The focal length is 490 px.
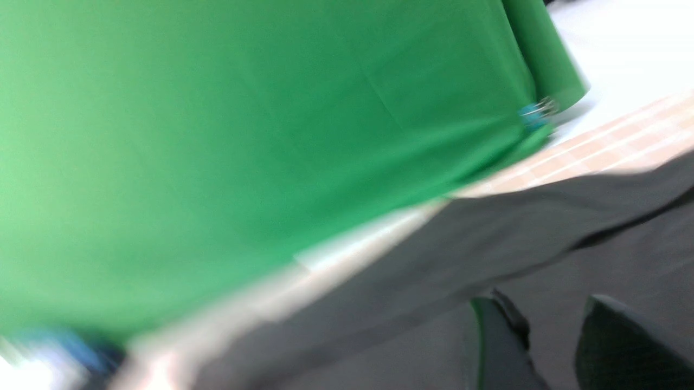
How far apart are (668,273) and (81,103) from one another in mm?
595

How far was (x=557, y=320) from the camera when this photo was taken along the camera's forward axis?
36.2 cm

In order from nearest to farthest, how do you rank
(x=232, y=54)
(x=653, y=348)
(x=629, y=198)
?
(x=653, y=348)
(x=629, y=198)
(x=232, y=54)

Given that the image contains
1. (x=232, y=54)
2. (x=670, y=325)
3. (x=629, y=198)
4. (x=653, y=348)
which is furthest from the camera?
(x=232, y=54)

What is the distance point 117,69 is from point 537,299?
493mm

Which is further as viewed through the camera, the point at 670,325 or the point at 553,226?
the point at 553,226

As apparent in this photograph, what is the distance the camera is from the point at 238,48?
554 millimetres

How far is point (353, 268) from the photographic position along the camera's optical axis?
2.012 feet

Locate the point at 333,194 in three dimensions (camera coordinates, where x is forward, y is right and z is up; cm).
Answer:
(65.4, -1.8, 0.8)

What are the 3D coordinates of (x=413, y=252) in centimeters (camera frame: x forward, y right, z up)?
(55.5, 7.6, -6.0)

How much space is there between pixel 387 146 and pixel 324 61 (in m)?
0.130

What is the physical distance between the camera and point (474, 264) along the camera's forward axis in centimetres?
47.4

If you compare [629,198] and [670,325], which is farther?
[629,198]

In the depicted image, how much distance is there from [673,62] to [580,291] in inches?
14.07

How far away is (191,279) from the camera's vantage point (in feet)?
2.309

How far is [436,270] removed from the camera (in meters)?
0.504

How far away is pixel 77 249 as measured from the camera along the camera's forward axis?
2.168ft

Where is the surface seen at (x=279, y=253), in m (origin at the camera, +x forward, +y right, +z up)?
(0.695, -0.094, -0.076)

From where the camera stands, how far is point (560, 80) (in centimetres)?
56.4

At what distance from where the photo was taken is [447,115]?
58.2cm

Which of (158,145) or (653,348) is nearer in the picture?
(653,348)

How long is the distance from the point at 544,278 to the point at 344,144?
0.301m

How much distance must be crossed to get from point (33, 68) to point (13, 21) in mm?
51
